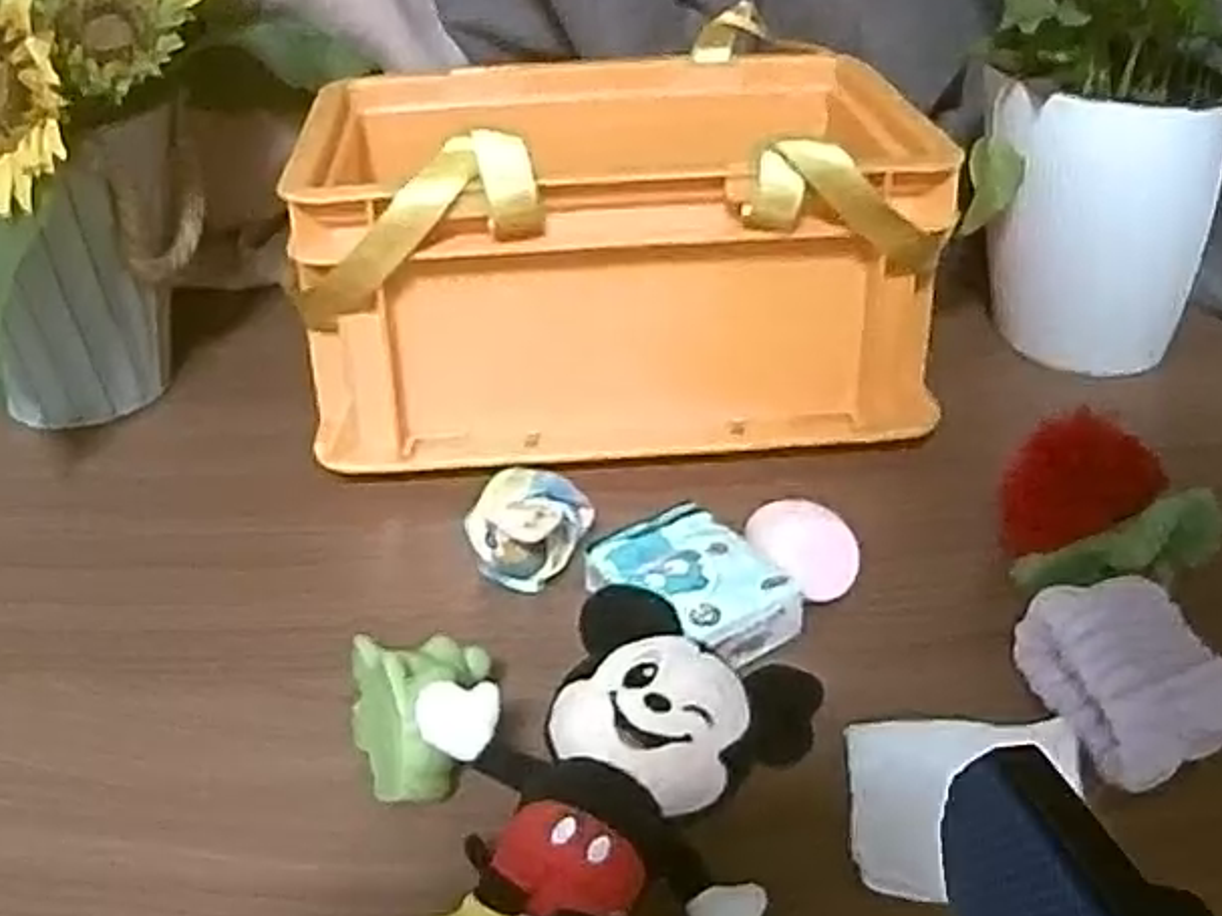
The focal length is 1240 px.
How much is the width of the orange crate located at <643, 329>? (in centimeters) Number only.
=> 27.4
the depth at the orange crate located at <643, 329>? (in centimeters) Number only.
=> 53.2
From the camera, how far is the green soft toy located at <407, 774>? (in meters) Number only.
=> 0.378
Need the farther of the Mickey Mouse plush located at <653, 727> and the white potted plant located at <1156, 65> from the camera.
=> white potted plant
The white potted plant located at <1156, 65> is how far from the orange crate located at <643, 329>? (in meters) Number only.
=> 0.315
